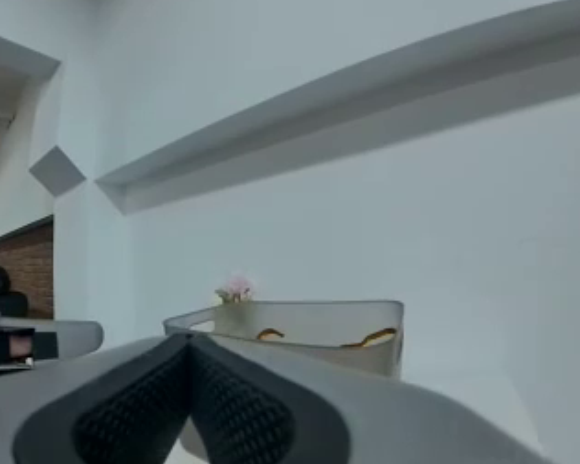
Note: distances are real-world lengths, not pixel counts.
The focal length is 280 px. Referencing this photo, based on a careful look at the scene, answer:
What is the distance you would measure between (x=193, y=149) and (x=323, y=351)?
0.776 m

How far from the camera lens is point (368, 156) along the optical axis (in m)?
0.727

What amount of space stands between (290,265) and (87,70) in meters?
1.324

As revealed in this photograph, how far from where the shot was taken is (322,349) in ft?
1.030

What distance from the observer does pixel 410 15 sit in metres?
0.518

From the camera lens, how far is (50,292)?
4.652 feet

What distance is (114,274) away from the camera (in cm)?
100.4

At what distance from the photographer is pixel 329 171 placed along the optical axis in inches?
30.06

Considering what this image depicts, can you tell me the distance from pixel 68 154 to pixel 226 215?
0.732 m

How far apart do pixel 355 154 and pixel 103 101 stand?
106.8 cm

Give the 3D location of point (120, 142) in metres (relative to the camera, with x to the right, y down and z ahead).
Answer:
(-0.633, -0.346, 0.881)

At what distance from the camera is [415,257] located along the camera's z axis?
68.5cm

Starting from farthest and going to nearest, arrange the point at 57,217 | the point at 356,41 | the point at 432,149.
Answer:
the point at 57,217 > the point at 432,149 > the point at 356,41

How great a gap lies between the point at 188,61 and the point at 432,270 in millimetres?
911

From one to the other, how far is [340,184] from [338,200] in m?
0.043

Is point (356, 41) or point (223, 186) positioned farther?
point (223, 186)

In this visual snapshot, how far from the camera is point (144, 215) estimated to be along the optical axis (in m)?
1.035

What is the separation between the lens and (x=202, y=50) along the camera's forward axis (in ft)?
2.408

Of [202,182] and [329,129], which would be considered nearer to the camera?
[329,129]

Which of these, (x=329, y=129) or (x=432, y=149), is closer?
(x=432, y=149)

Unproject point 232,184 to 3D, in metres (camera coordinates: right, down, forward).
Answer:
(-0.182, -0.154, 0.878)

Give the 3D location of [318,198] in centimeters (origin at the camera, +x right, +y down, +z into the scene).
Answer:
(7.8, -8.8, 77.5)

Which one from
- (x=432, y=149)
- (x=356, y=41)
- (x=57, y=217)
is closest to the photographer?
(x=356, y=41)
